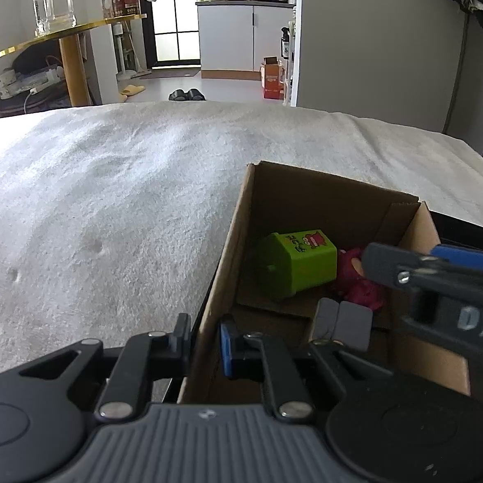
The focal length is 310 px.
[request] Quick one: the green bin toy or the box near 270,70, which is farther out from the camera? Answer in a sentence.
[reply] Given the box near 270,70 and the green bin toy, the farther one from the lens is the box.
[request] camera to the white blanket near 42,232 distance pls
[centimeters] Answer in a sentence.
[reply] In this image, the depth of the white blanket is roughly 32.7 cm.
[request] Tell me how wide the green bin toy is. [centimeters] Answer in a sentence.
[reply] Measured across, the green bin toy comes to 4.2 cm.
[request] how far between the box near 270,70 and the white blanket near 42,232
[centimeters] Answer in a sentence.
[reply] The distance separating the box near 270,70 and the white blanket near 42,232 is roughly 195.2 cm.
